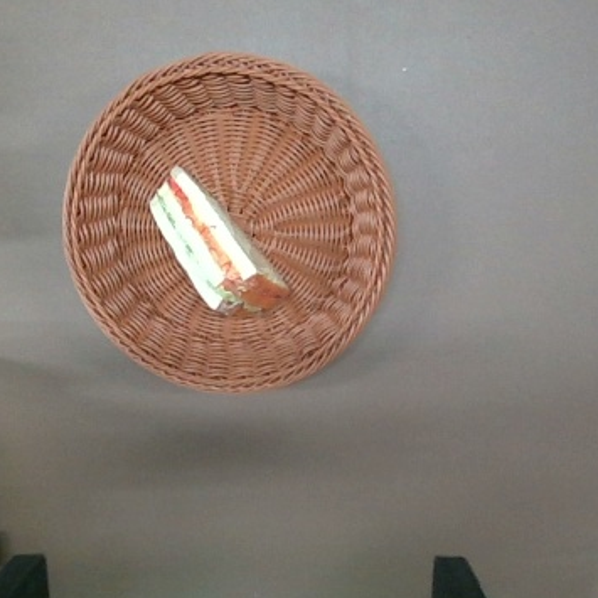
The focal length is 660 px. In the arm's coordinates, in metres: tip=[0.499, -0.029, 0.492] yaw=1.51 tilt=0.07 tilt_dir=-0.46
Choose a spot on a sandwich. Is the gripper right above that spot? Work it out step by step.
Sandwich: at (214, 246)
Where the gripper would land: (291, 299)
Offset right in the image ≈ -0.059 m
Offset up in the image ≈ 0.055 m
Image right, in the arm's axes = (cos(yaw), sin(yaw)) = (cos(1.51), sin(1.51)) = (0.061, 0.998)
Image up, in the arm's axes = (-sin(yaw), cos(yaw)) = (-0.998, 0.061)
Move = offset right · image right + offset up · image up = -0.059 · (0.061, 0.998) + 0.055 · (-0.998, 0.061) = (-0.058, -0.056) m
New position = tip + move = (0.499, -0.029) + (-0.058, -0.056) = (0.441, -0.085) m
Distance to move = √((-0.058)² + (-0.056)²) = 0.081 m
Lined up (within 0.02 m)? 0.081 ≥ 0.02, so no
